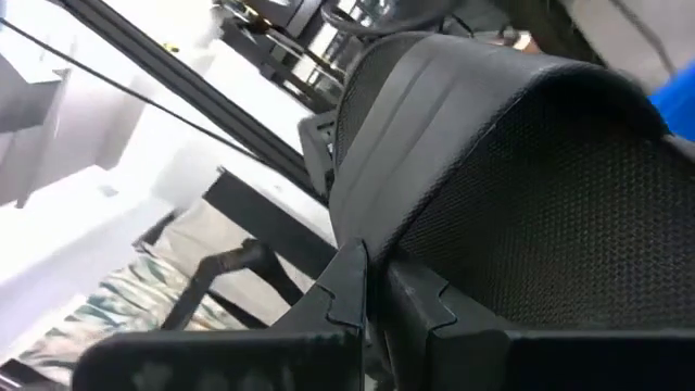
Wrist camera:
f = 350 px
The 3D distance between the surface at column 496, row 290 and the surface at column 220, row 73 comes to 420 cm.
The depth of the surface at column 117, row 183 is 359 cm.
In this image, the depth of the surface at column 151, row 260 is roughly 255 cm.
The 3D distance between the surface at column 117, row 183 and the surface at column 242, row 184 comes to 132 cm.
From the surface at column 548, row 122 to the surface at column 140, row 221 it is 390 cm.
Measured from the camera, the surface at column 242, row 184 is 346 cm away.
The depth of the surface at column 220, row 73 is 386 cm.
